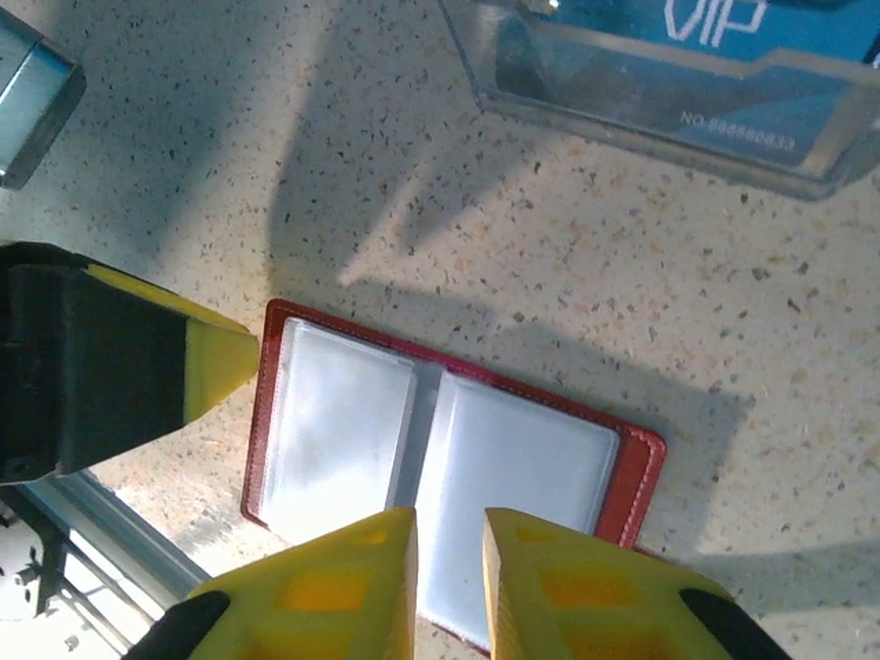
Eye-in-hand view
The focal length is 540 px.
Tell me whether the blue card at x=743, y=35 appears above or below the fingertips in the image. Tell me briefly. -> The blue card at x=743, y=35 appears above the fingertips in the image.
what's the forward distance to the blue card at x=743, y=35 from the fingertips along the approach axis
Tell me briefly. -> Approx. 6.7 centimetres.
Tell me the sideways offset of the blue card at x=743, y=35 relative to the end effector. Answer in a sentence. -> It comes to 6.5 centimetres right.
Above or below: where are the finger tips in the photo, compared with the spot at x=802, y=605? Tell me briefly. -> The finger tips appear above the spot at x=802, y=605 in the photo.
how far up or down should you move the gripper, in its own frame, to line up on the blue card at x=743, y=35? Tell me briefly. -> Should be 8.0 centimetres up.
